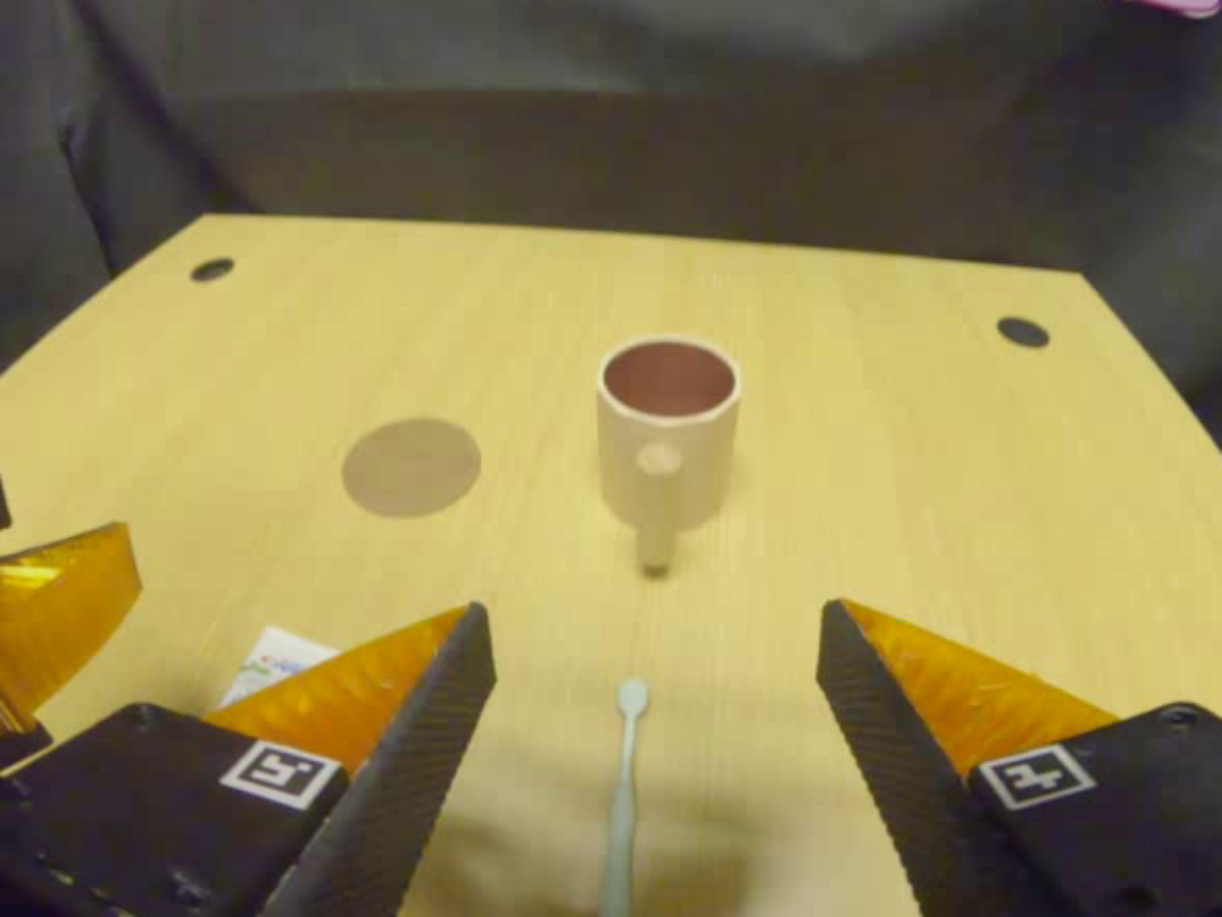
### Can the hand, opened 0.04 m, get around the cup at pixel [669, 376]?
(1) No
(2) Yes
(1)

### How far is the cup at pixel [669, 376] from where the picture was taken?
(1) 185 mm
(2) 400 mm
(2)

